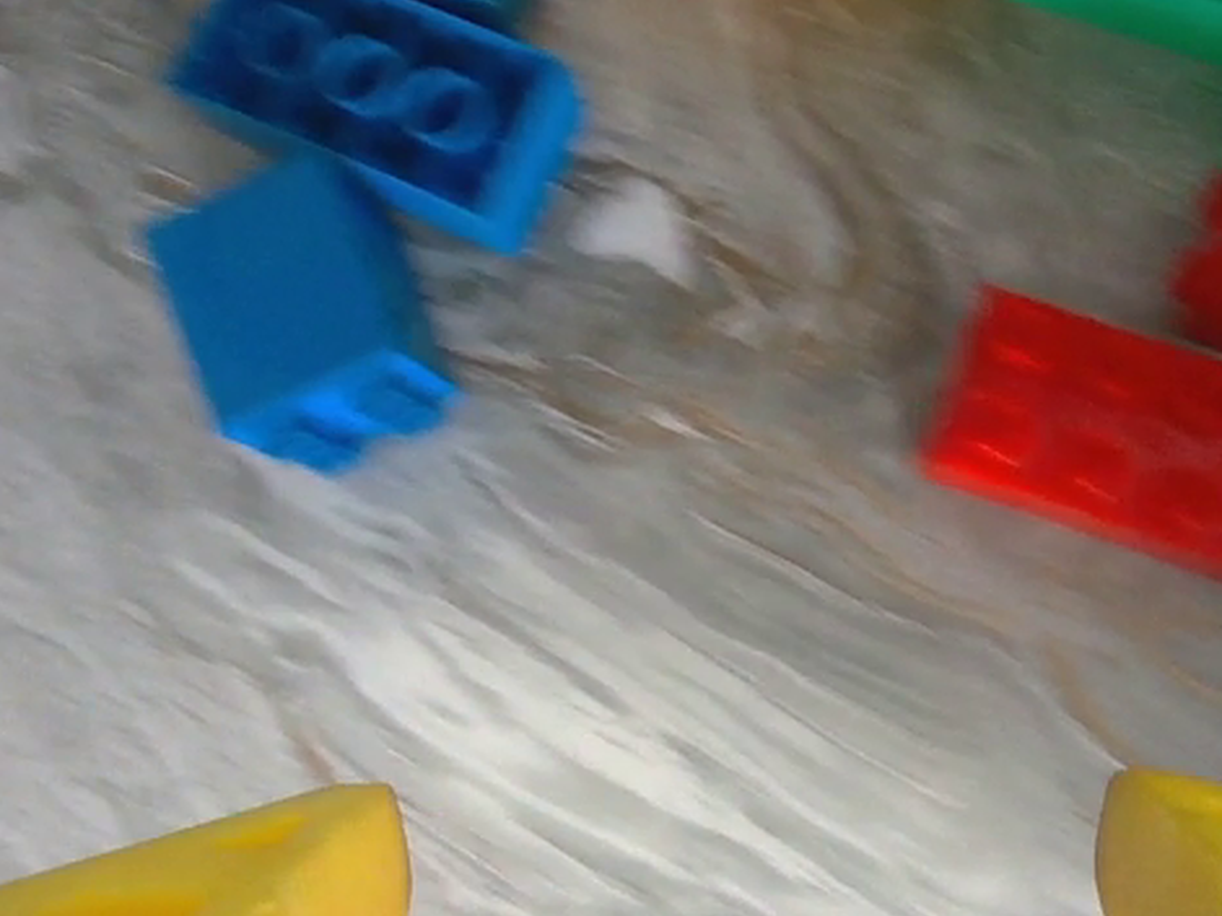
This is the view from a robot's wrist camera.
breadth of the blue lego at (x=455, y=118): 31 mm
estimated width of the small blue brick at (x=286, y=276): 38 mm
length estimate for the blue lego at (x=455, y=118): 68 mm
